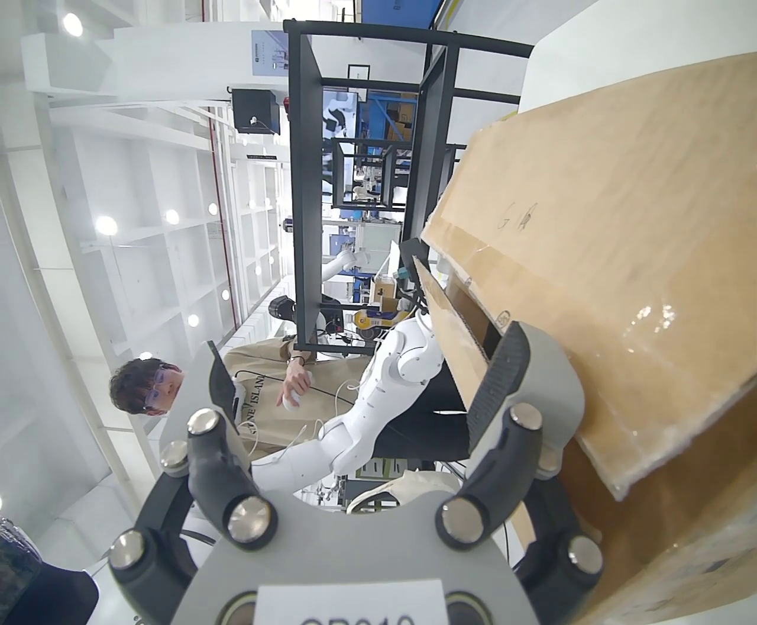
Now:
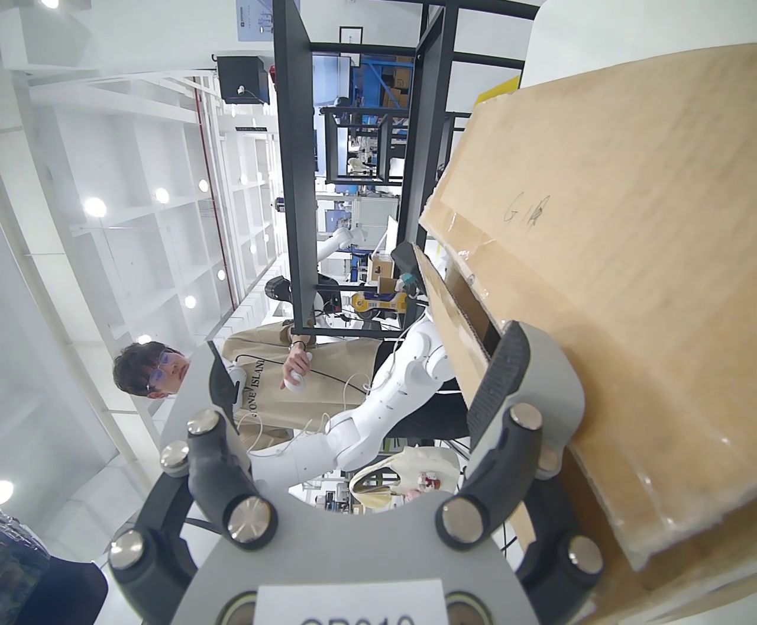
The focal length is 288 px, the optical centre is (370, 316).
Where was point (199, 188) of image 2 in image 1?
[209, 211]
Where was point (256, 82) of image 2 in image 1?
[268, 114]
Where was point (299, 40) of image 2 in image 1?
[311, 75]
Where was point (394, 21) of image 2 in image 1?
[399, 60]
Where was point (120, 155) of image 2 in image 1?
[135, 177]
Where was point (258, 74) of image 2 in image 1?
[270, 106]
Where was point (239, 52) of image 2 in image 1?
[253, 86]
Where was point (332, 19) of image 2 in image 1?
[341, 57]
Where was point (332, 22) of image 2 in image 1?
[341, 60]
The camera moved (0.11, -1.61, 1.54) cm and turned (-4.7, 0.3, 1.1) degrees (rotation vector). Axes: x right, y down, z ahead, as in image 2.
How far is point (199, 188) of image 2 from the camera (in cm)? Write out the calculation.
Same point in image 1: (209, 211)
Lens distortion: small
With the camera's turn undone = (209, 211) rotated by (4.7, -0.3, -1.1) degrees = (199, 186)
Parallax in y = 186 - 188 = -2 px, too small to triangulate
Depth: about 452.4 cm
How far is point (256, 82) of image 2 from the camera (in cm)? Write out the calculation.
Same point in image 1: (268, 114)
Lens distortion: too large to triangulate
Depth: about 278.0 cm
